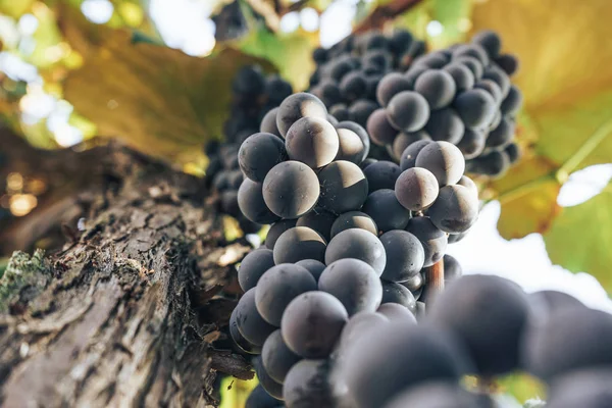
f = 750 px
closer: pixel (553,2) or pixel (300,336) ... Pixel (300,336).
which farther the bunch of grapes in background seen at (237,132) vs pixel (409,116) ... The bunch of grapes in background seen at (237,132).
est. distance the bunch of grapes in background seen at (237,132) to the green grape leaf seen at (156,96) ... 0.059 metres.
the green grape leaf seen at (156,96) depth (from camera) ... 0.387 metres.
